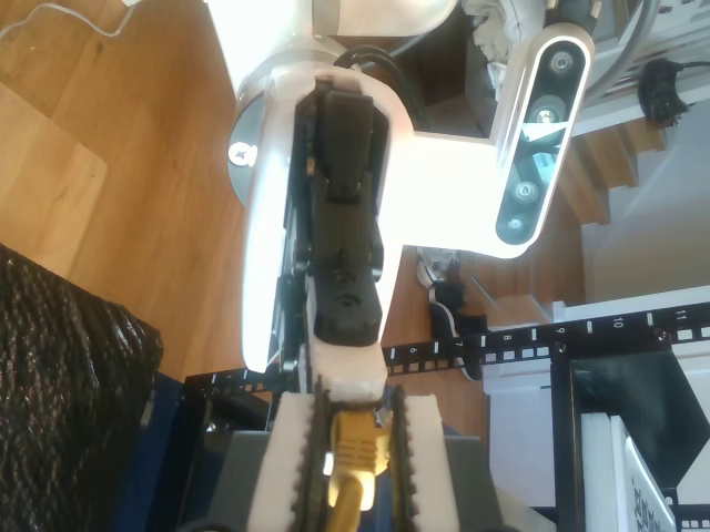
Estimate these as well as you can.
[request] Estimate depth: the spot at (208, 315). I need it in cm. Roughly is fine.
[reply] 203 centimetres or so.
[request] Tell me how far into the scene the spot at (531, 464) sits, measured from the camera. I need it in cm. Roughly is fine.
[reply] Estimated at 275 centimetres.
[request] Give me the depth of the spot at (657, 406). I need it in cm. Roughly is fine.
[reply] The depth is 58 centimetres.
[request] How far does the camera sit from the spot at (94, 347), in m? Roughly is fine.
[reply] Estimated at 0.60 metres.
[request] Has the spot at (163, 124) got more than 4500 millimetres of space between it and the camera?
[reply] no
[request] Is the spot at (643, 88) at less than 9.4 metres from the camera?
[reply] yes
